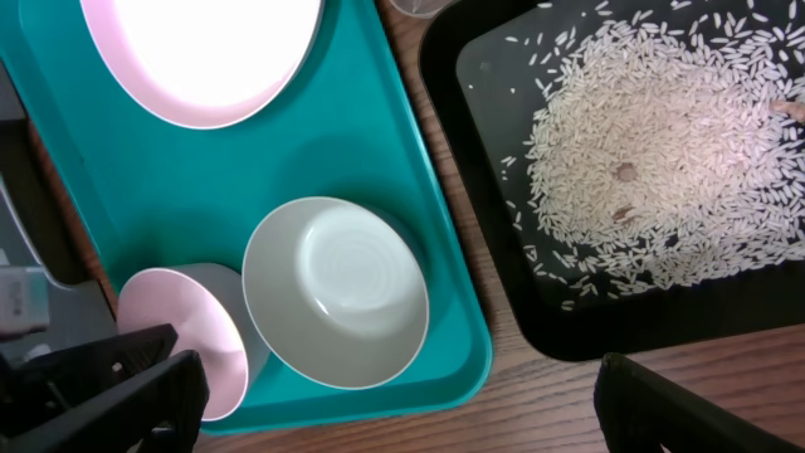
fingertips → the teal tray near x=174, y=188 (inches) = 11.5
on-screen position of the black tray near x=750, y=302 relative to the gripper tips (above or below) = above
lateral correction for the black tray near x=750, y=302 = right
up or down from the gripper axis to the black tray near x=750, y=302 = down
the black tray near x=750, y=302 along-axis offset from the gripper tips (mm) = 92
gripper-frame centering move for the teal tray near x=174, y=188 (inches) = left 7.0, then down 1.4
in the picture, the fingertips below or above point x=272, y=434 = above
